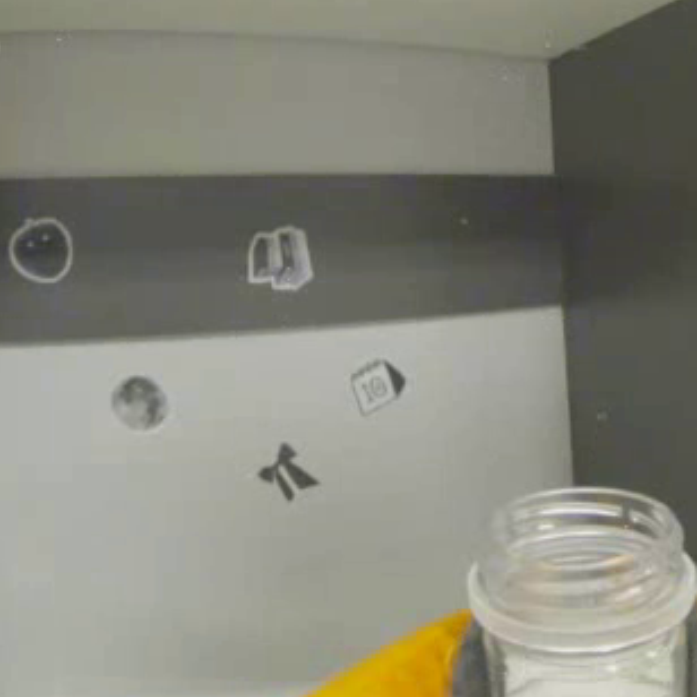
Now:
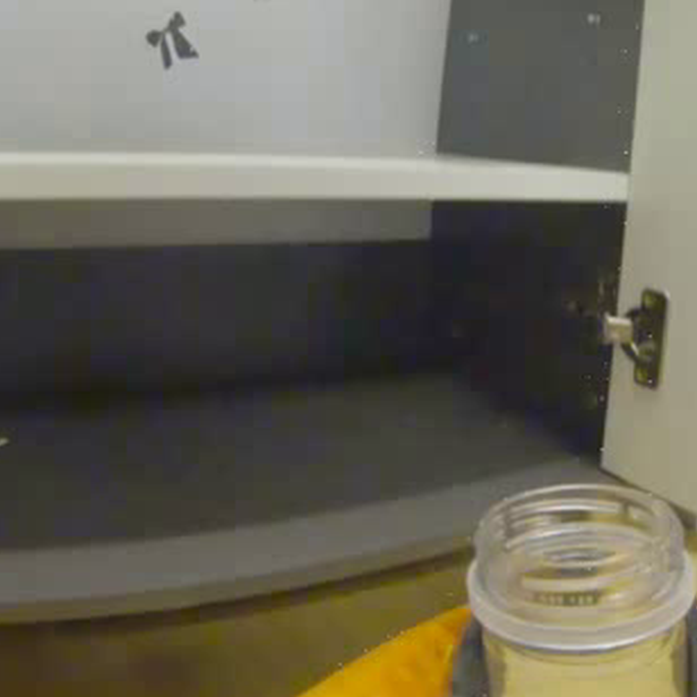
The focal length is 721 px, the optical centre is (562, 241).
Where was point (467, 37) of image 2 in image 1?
[595, 413]
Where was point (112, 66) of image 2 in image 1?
[232, 510]
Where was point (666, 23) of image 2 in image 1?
out of view
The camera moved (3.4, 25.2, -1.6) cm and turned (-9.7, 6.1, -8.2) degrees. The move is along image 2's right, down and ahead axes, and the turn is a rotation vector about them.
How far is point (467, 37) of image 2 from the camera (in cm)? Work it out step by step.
Match in image 1: (595, 413)
Lens distortion: too large to triangulate
Estimated depth ≈ 59.9 cm
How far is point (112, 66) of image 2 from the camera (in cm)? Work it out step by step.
Match in image 1: (232, 510)
Lens distortion: too large to triangulate
Estimated depth ≈ 45.4 cm
